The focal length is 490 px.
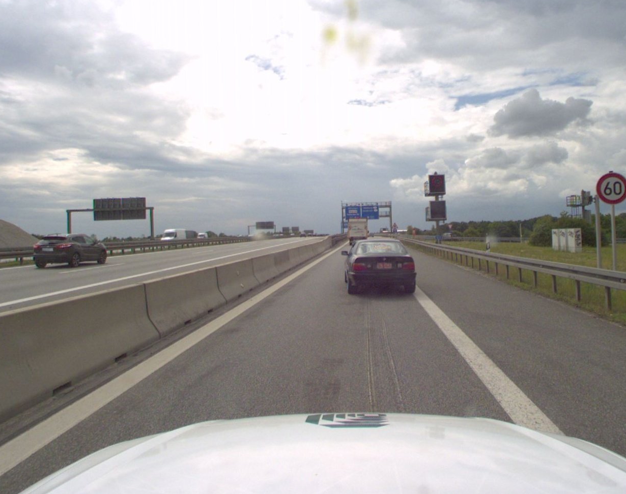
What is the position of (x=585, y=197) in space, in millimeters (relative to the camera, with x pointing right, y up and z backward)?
(7577, 1347, -13227)

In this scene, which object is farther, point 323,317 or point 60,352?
point 323,317

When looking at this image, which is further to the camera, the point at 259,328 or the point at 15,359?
the point at 259,328

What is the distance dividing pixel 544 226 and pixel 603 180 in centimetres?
4449

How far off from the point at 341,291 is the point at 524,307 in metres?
4.70

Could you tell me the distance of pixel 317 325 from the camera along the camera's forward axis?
26.7ft

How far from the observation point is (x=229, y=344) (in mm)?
6940

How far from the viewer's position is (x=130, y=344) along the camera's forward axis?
6.50m

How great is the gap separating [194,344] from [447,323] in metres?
3.94

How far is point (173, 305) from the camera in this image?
8361mm

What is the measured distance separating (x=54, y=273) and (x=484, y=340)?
19407mm

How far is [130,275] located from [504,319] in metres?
14.9

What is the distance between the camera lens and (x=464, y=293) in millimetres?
11821

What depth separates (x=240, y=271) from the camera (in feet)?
42.5

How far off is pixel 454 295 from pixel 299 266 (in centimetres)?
1179

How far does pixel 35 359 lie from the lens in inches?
194

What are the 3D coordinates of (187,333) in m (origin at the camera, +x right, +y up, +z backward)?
(-1.89, -1.29, -7.72)

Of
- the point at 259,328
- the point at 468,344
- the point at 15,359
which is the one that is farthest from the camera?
the point at 259,328

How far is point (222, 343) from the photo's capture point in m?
7.05

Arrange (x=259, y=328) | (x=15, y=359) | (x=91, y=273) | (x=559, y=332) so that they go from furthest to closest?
(x=91, y=273)
(x=259, y=328)
(x=559, y=332)
(x=15, y=359)

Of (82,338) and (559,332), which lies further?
(559,332)

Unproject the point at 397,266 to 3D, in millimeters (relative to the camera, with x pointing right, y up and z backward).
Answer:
(1952, -427, -11079)

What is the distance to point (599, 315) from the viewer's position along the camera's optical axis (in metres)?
8.59
